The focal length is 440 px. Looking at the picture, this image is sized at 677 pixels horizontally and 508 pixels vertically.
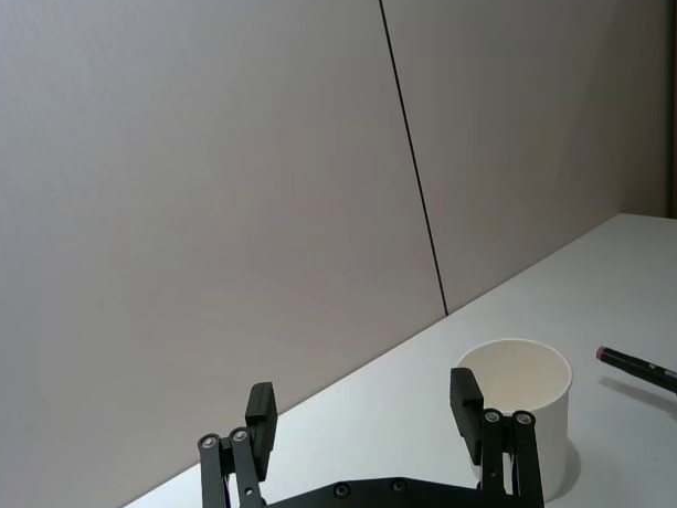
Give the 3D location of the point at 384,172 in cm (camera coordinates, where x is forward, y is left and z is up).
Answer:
(54.5, -5.8, 10.2)

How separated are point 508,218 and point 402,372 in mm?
297

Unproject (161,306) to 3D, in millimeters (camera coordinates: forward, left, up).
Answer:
(448, 181, -54)

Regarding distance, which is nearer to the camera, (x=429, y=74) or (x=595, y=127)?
(x=429, y=74)

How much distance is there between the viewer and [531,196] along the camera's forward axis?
68.1 centimetres

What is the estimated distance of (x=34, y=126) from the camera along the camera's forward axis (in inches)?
14.52

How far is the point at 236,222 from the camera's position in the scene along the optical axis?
0.47 m

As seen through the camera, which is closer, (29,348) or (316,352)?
(29,348)

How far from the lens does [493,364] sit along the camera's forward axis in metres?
0.37

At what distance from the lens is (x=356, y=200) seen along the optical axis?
53.3cm

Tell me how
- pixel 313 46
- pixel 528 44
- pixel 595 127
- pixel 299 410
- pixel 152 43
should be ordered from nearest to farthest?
pixel 152 43
pixel 313 46
pixel 299 410
pixel 528 44
pixel 595 127

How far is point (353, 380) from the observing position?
1.838ft

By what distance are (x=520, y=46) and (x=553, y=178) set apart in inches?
8.45

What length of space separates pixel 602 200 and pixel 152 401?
2.574 ft

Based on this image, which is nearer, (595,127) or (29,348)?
(29,348)

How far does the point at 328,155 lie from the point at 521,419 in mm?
395

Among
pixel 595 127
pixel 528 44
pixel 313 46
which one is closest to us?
pixel 313 46

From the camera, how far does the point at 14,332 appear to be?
39.1cm

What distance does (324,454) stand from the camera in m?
0.46

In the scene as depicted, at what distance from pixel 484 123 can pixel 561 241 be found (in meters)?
0.28

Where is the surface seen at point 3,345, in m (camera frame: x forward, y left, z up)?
(0.389, 0.298, -0.081)

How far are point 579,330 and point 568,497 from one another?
24.0cm

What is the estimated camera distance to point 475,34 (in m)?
0.57
